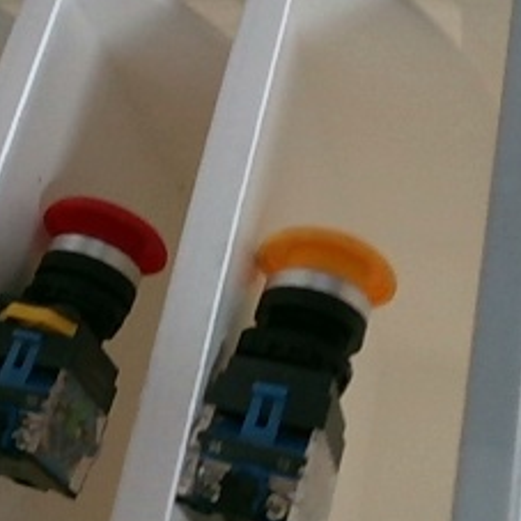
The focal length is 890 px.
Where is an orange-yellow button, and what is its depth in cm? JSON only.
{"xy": [327, 260], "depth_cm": 22.6}
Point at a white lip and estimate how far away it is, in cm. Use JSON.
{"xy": [182, 391], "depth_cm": 19.3}
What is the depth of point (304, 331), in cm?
22.1
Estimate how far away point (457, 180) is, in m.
0.250
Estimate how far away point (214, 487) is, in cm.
20.3
